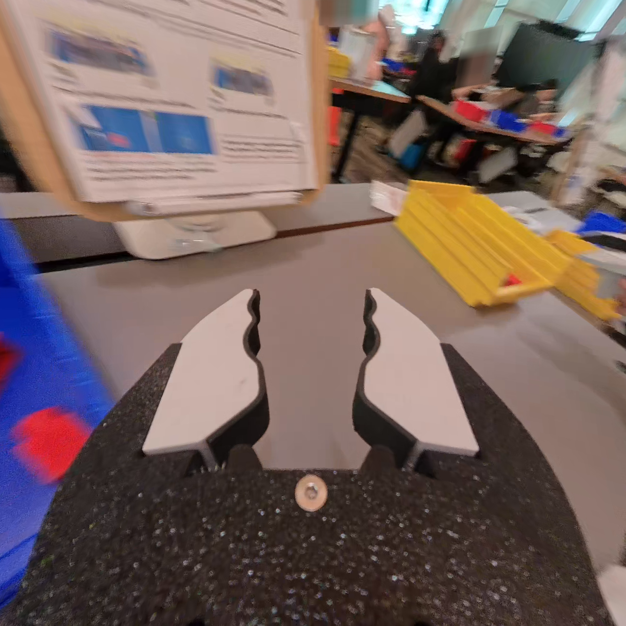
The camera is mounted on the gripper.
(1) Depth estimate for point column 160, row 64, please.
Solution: 25.2 centimetres
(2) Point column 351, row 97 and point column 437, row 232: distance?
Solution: 181.4 centimetres
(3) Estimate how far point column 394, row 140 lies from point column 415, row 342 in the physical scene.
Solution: 372.0 centimetres
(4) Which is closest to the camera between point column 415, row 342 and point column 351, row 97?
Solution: Point column 415, row 342
